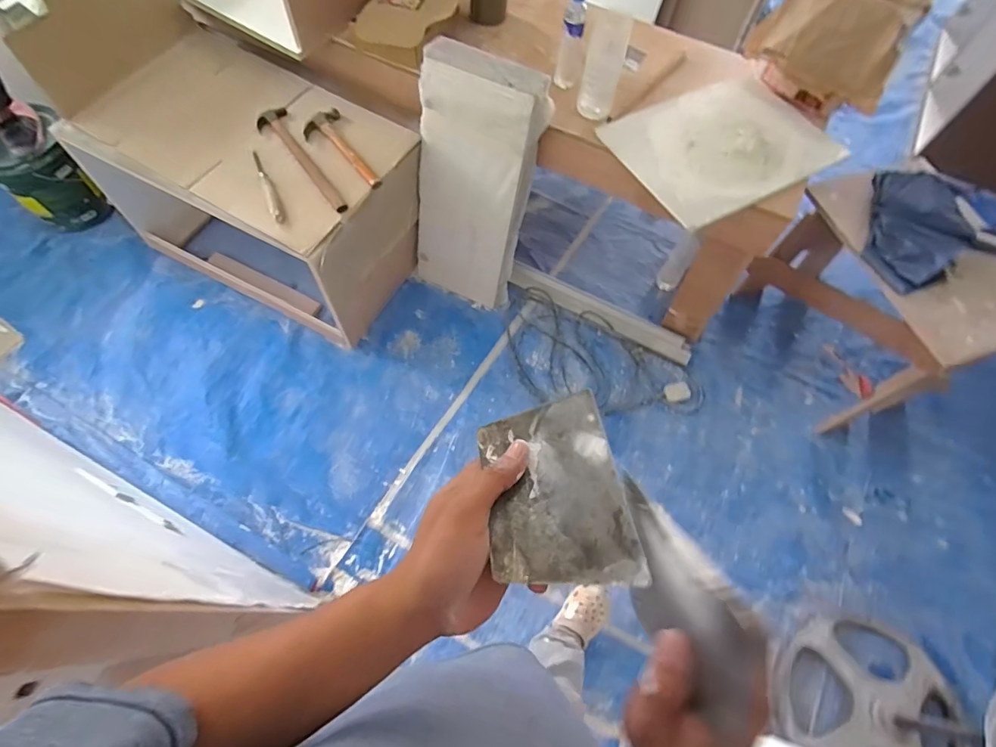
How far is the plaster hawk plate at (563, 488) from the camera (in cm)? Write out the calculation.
Opposite edges: (584, 391), (585, 585)
Physical size ≈ 13.5 cm
Size in pixels = √((585 - 584)² + (585 - 391)²) = 194 px
Focal length ≈ 490 px
Distance from the camera = focal length · physical size / size in pixels = 490 · 13.5 / 194 = 34.1 cm
